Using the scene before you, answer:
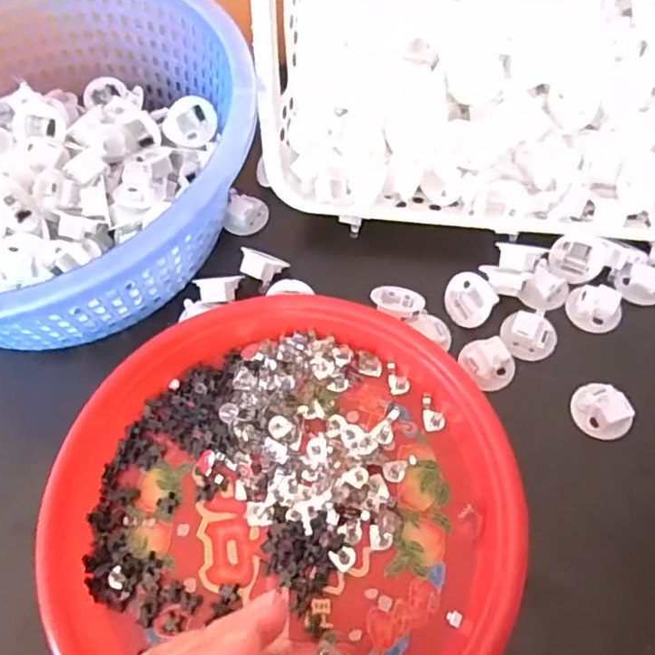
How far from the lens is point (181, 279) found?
15.07 inches

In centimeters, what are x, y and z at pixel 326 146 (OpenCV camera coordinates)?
(-0.1, -11.6, 39.4)

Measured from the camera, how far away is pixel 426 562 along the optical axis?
0.314 meters

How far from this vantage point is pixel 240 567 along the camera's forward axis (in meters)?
0.317

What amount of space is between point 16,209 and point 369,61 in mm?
240

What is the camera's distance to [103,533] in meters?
0.329

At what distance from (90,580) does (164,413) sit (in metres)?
0.097

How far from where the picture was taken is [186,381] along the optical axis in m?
0.372

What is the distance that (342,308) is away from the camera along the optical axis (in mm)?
377

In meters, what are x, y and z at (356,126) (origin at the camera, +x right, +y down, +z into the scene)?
(0.019, -0.129, 0.395)

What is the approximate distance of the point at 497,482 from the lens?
31.1 centimetres

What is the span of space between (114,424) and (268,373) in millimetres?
93

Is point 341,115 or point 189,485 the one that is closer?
point 189,485

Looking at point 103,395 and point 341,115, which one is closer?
point 103,395

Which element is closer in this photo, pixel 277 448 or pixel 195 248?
pixel 277 448

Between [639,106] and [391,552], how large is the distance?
29.6 centimetres

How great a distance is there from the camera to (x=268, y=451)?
1.113 ft

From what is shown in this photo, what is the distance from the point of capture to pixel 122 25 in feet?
1.430

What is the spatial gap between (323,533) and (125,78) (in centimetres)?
36.1

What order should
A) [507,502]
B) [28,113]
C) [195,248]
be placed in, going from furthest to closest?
[28,113], [195,248], [507,502]

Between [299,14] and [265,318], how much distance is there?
0.633 ft

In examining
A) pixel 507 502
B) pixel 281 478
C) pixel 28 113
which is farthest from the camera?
pixel 28 113

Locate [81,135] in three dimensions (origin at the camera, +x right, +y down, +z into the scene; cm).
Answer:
(-16.8, -13.1, 41.7)
